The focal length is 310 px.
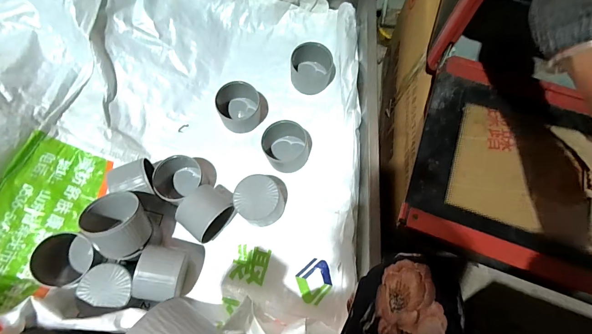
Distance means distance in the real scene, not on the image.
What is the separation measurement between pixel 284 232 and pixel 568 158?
0.54 m

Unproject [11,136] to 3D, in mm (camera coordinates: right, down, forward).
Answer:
(-600, -64, 657)

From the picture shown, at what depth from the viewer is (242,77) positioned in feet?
2.78

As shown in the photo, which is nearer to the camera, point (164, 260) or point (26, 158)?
point (164, 260)

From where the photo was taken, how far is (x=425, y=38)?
551mm

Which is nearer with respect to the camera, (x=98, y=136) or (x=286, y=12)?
(x=98, y=136)

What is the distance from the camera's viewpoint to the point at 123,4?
78.2 cm

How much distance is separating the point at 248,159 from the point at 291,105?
0.19 meters

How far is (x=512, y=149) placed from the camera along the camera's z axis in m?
0.46

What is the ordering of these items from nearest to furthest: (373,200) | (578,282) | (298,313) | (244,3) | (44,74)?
(578,282)
(373,200)
(298,313)
(44,74)
(244,3)

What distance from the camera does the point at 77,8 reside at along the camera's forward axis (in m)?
0.70

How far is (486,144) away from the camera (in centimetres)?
47.4

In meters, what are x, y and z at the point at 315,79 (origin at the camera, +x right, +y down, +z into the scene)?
(0.053, -0.240, 0.853)

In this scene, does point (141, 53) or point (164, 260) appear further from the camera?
point (141, 53)

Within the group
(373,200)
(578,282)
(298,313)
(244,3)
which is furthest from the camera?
(244,3)

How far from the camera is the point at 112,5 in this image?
2.503ft

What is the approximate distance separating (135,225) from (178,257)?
0.340ft

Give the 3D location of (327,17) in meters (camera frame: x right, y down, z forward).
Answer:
(0.093, -0.439, 0.916)

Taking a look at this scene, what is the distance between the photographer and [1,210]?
64.5 cm

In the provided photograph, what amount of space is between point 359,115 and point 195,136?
426 mm

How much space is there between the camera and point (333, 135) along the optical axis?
826 millimetres

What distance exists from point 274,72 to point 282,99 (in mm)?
87

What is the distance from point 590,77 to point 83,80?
0.92 meters
